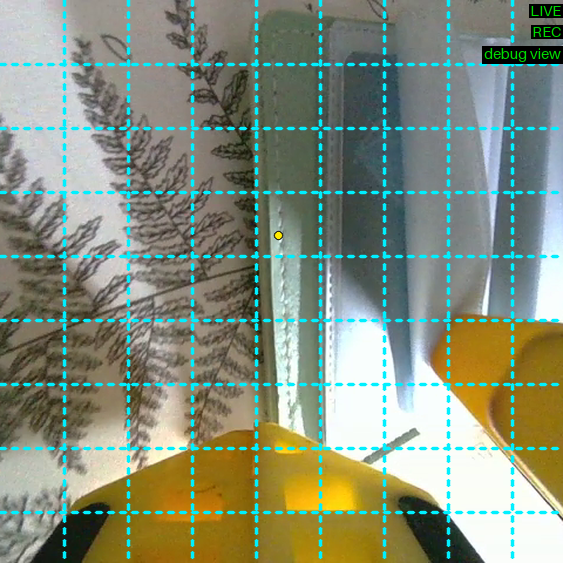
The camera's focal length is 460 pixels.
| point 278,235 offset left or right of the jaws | Right: 0.5 cm |
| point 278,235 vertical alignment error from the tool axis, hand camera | Up: 4.0 cm |
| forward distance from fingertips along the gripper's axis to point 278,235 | 1.8 cm |
